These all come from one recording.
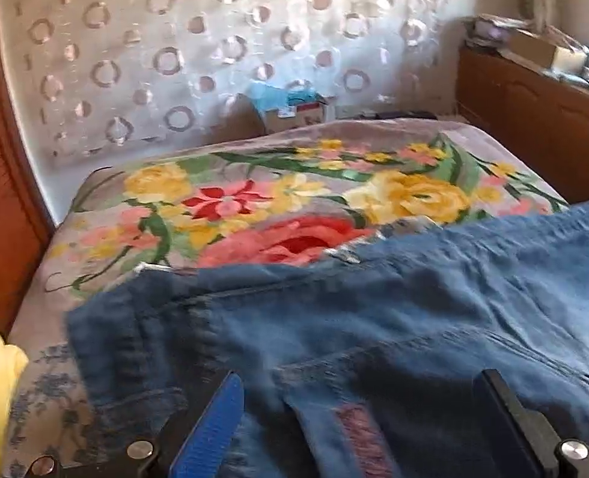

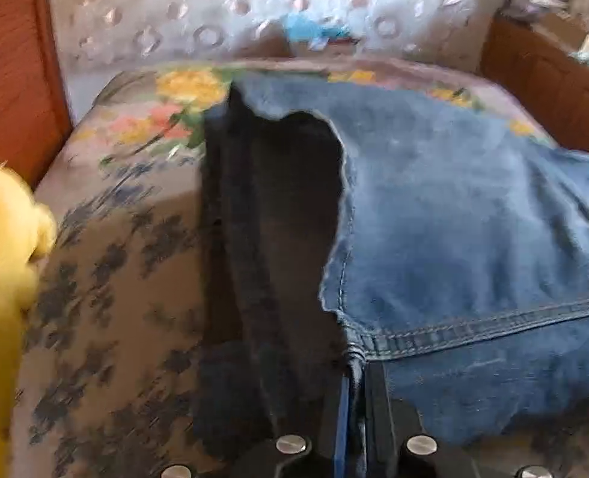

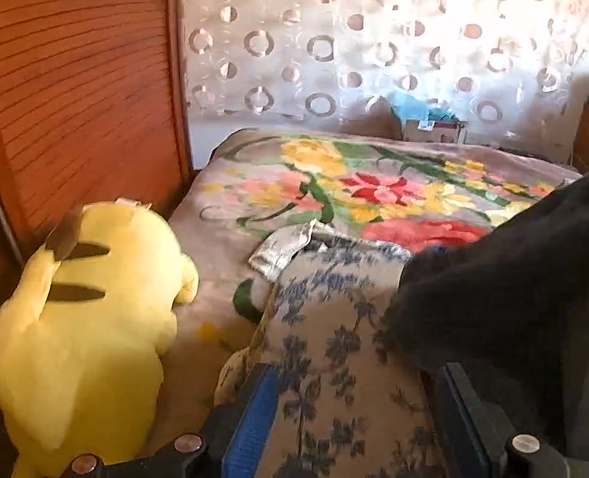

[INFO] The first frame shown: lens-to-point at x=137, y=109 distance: 5.5ft
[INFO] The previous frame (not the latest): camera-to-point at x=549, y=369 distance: 0.4ft
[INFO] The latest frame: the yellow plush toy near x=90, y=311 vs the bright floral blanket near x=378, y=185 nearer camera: the yellow plush toy
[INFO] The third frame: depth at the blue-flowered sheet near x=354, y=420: 0.7ft
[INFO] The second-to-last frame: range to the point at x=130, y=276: 0.7ft
